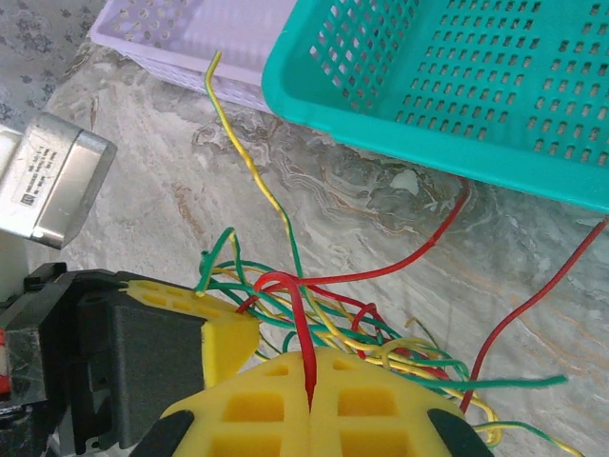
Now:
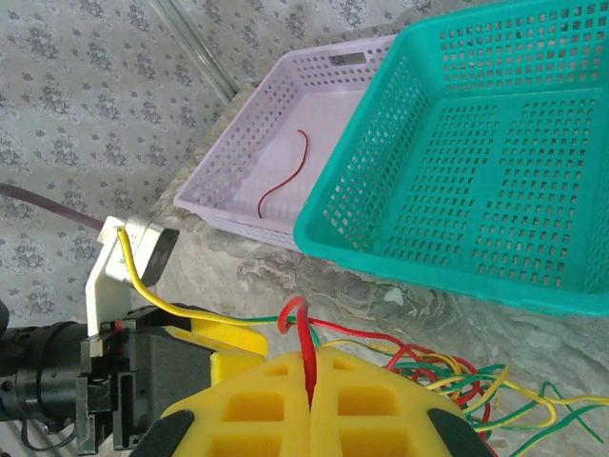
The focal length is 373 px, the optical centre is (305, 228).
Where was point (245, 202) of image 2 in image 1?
[199, 42]
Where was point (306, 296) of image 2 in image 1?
[284, 178]
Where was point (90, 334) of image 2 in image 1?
moved
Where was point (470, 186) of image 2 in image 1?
[535, 15]
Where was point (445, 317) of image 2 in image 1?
[477, 214]
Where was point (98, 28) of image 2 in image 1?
out of view
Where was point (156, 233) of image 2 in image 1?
moved
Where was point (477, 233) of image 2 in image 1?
[538, 92]
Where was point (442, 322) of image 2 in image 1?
[471, 220]
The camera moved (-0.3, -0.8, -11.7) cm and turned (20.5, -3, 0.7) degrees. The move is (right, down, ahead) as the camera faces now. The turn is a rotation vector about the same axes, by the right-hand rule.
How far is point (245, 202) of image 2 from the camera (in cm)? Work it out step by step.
In image 1: (199, 42)
Lens distortion: small
Corrected for the turn = (199, 42) rotated by (-20.5, 3, -0.7) degrees = (228, 191)
Parallax in x = 228 - 245 = -17 px
Pixels from centre = 228 - 305 = -77 px
Depth = (focal length * move right - pixels from centre * move ahead) / parallax = (373 * (-0.3) - (-77) * (-11.7)) / (-17) = (-111.9 - 900.9) / (-17) = -1012.8 / (-17) = 59.6 cm
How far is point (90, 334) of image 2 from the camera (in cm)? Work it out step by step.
In image 1: it moved, so can't triangulate
Depth ~ 21.9 cm
